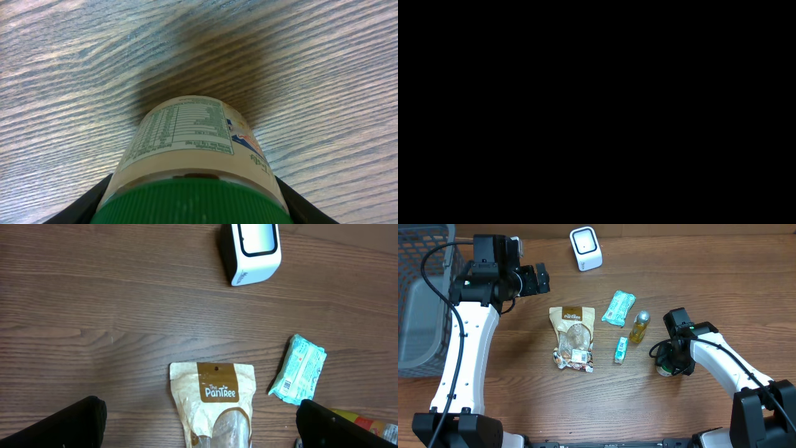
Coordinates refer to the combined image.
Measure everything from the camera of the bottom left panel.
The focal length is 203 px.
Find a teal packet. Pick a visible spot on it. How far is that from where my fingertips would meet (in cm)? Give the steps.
Where the fingertips would meet: at (197, 408), depth ≈ 9.5 cm
Teal packet: at (300, 369), depth ≈ 36.5 cm
Ahead = object depth - fingertip depth = 36.5 - 9.5 = 27.0 cm
Right of the fingertips ≈ 18.4 cm
Down from the fingertips ≈ 2.6 cm
Straight-line distance = √(ahead² + right² + down²) = √(27.0² + 18.4² + 2.6²) = 32.8 cm
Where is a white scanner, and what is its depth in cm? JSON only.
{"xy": [250, 250], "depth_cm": 33.3}
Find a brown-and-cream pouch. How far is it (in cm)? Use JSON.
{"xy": [214, 395], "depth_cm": 31.0}
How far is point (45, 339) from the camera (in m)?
0.300
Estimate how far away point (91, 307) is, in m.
0.325
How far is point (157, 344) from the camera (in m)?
0.338
